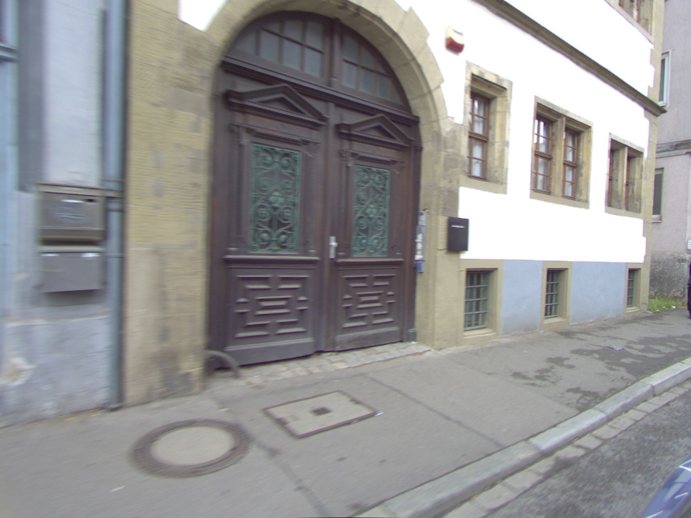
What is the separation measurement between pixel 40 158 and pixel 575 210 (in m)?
7.76

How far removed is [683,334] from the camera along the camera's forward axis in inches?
291

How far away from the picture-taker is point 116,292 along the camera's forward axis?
129 inches

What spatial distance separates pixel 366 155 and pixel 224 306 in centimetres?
236

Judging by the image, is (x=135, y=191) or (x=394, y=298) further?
(x=394, y=298)

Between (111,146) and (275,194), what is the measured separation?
1572 mm

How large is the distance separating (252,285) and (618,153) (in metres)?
8.62

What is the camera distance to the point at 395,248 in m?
5.44

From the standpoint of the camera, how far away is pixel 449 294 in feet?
18.4

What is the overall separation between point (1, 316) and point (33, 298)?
38 centimetres

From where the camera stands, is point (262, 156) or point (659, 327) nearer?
point (262, 156)

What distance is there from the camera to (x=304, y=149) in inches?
180

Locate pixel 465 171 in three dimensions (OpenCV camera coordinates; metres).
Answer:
(1.61, -1.13, 5.71)

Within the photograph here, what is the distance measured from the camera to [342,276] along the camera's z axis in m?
4.94

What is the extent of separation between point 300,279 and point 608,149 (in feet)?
23.3

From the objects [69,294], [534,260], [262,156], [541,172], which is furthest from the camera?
[541,172]

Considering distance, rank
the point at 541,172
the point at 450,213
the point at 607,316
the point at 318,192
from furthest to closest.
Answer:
the point at 607,316 > the point at 541,172 > the point at 450,213 > the point at 318,192

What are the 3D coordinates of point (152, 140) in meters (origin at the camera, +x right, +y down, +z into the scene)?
(-1.50, -0.89, 3.35)

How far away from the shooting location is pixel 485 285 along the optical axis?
641 cm

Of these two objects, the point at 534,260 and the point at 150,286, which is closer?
the point at 150,286

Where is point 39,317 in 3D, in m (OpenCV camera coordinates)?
(-2.15, 0.39, 3.03)

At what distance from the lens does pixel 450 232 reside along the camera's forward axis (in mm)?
5520

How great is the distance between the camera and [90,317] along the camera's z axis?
3212mm
